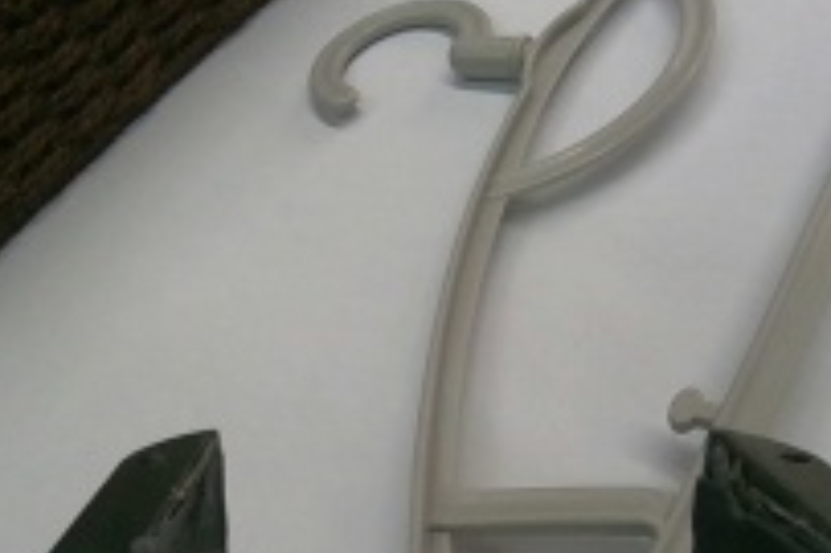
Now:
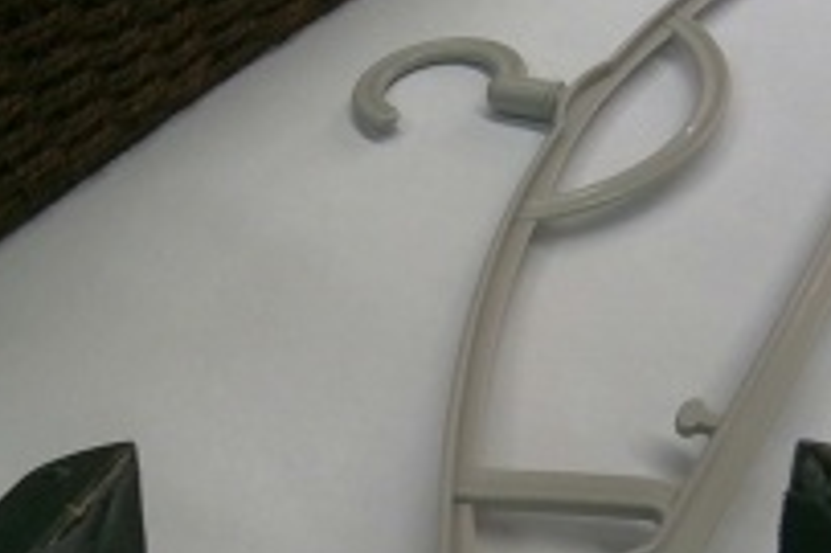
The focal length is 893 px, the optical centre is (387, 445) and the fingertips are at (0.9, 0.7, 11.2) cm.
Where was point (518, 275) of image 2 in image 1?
[491, 261]
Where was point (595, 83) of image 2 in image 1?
[566, 31]
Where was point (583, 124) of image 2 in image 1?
[554, 80]
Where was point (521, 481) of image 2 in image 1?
[501, 502]
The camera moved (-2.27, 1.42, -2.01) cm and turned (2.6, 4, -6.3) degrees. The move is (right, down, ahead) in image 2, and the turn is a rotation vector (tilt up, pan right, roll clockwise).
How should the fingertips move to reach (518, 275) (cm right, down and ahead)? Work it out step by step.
In image 1: (491, 261)
Lens distortion: small
With the camera's turn undone = (491, 261) rotated by (-2.6, -4, 6.3) degrees = (445, 313)
Shift in x = 445 − 518 = -73 px
Pixels from centre = 445 − 387 = 58 px
Depth = (focal length × move right − pixels from centre × move ahead) ÷ shift = (893 × (-2.27) − 58 × (-2.01)) ÷ (-73) = (-2027.11 − (-116.58)) ÷ (-73) = -1910.53 ÷ (-73) = 26.2 cm
Right of the camera = (x − centre x) × depth ÷ focal length = (518 − 387) × 26.2 ÷ 893 = 3.8 cm
Down from the camera = (y − centre y) × depth ÷ focal length = (275 − 445) × 26.2 ÷ 893 = -5.0 cm
Offset = (right, down, depth) − fingertips = (3.8, -5.0, 26.2) − (0.9, 0.7, 11.2) = (2.9, -5.7, 15.0) cm
If I closed now, would that point be between the fingertips? no
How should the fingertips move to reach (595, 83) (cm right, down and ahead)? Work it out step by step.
In image 1: (566, 31)
Lens distortion: small
With the camera's turn undone = (566, 31) rotated by (-2.6, -4, 6.3) degrees = (540, 102)
Shift in x = 540 − 595 = -55 px
Pixels from centre = 540 − 387 = 153 px
Depth = (focal length × move right − pixels from centre × move ahead) ÷ shift = (893 × (-2.27) − 153 × (-2.01)) ÷ (-55) = (-2027.11 − (-307.53)) ÷ (-55) = -1719.58 ÷ (-55) = 31.3 cm
Right of the camera = (x − centre x) × depth ÷ focal length = (595 − 387) × 31.3 ÷ 893 = 7.3 cm
Down from the camera = (y − centre y) × depth ÷ focal length = (83 − 445) × 31.3 ÷ 893 = -12.7 cm
Offset = (right, down, depth) − fingertips = (7.3, -12.7, 31.3) − (0.9, 0.7, 11.2) = (6.4, -13.4, 20.1) cm
If I closed now, would that point be between the fingertips? no
